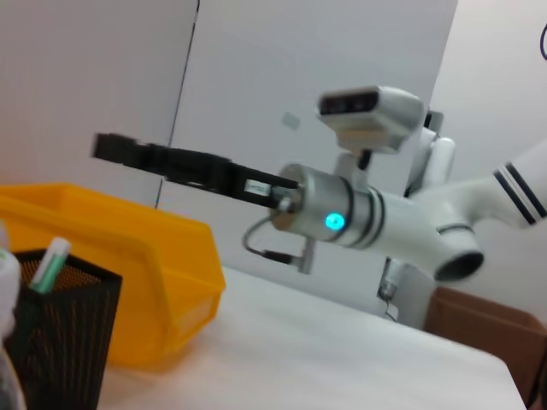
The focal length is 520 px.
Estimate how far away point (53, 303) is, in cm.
31.5
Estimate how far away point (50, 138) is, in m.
0.617
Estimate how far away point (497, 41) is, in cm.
255.9
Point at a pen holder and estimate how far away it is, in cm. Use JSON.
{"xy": [60, 330], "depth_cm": 32.5}
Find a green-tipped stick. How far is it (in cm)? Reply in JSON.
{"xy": [49, 260], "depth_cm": 36.8}
